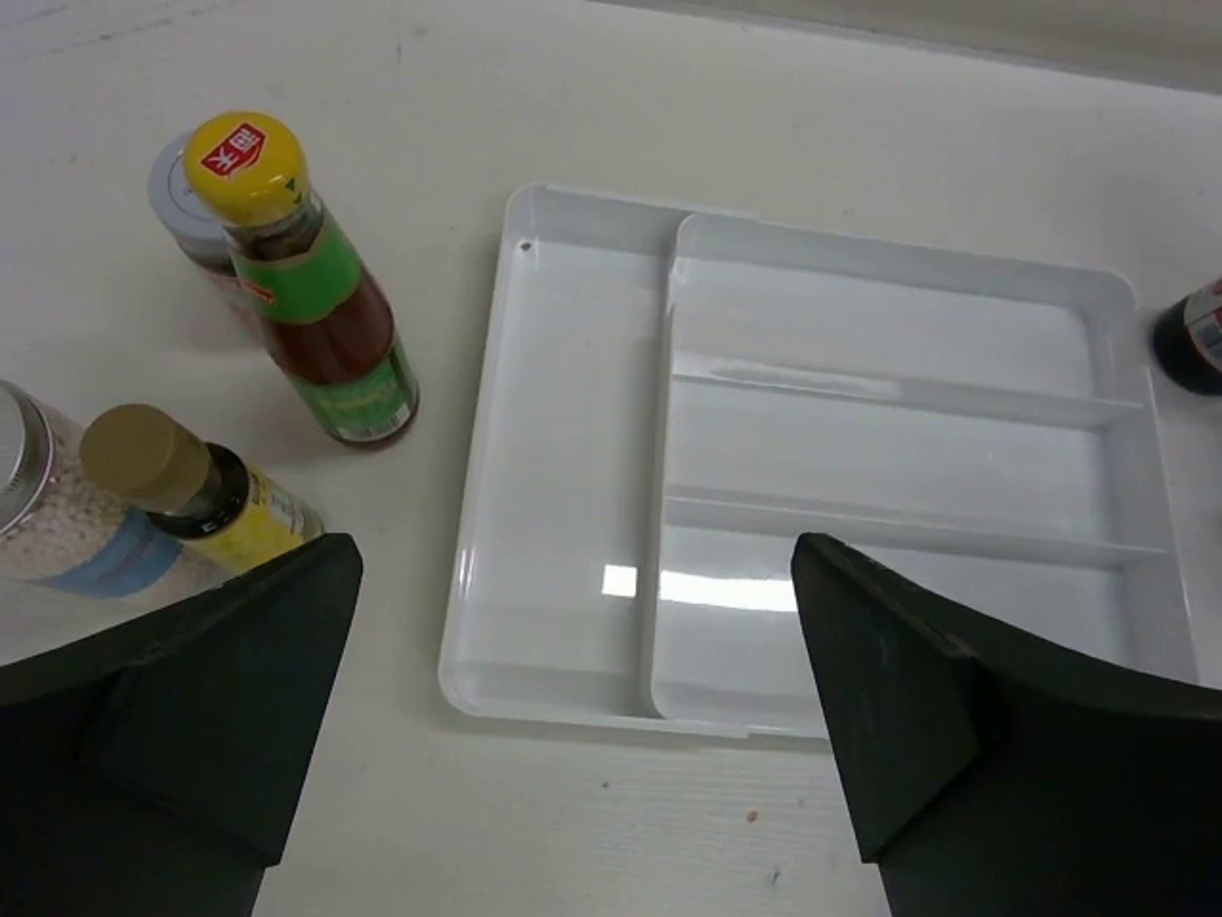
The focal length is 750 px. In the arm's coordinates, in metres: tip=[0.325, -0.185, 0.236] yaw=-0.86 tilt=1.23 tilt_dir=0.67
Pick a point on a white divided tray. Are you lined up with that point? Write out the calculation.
White divided tray: pixel (556, 423)
Where the gripper would land if lowered vertically: (531, 660)
Offset right in the image ≈ 0.009 m
Offset up in the image ≈ 0.123 m
Image right, in the arm's axes = (cos(yaw), sin(yaw)) = (cos(-0.86), sin(-0.86)) = (0.652, -0.758)
Image up, in the arm's axes = (-sin(yaw), cos(yaw)) = (0.758, 0.652)
Move = offset right × image right + offset up × image up = 0.009 × (0.652, -0.758) + 0.123 × (0.758, 0.652) = (0.099, 0.073) m
Target = tip + move = (0.325, -0.185) + (0.099, 0.073) = (0.424, -0.112) m
Distance to move = √(0.099² + 0.073²) = 0.123 m
Lined up (within 0.02 m)? 0.123 ≥ 0.02, so no
